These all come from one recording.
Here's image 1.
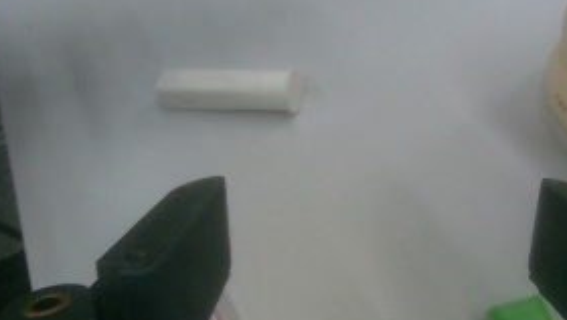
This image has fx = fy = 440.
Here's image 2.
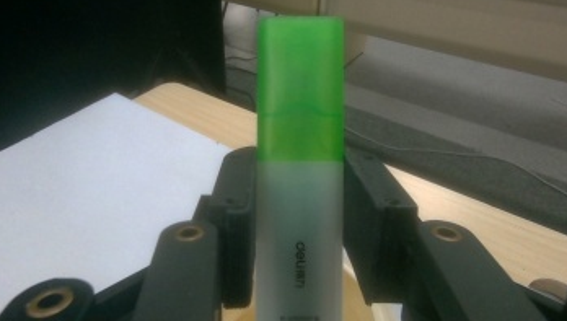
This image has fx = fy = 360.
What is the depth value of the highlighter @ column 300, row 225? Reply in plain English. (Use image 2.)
8.0cm from the camera.
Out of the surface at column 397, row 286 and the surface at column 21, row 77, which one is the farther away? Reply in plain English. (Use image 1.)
That's the surface at column 21, row 77.
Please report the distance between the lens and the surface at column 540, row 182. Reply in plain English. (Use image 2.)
Approximately 139.2cm.
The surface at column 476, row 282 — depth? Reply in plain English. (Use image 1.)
Somewhere near 19.3cm.
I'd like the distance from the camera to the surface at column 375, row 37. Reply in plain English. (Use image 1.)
Looks like 29.6cm.
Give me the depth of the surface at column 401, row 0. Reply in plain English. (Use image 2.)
Roughly 139.1cm.
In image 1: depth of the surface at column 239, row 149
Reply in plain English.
Close to 26.9cm.
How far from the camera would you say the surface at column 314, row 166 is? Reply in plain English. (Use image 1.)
Somewhere near 25.0cm.
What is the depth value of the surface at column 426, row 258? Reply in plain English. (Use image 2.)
Estimated at 6.3cm.
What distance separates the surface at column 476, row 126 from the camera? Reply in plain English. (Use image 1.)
The surface at column 476, row 126 sits about 23.9cm away.
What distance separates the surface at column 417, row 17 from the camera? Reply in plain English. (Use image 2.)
140.0cm from the camera.
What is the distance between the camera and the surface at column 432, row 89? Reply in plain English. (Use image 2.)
Roughly 189.3cm.
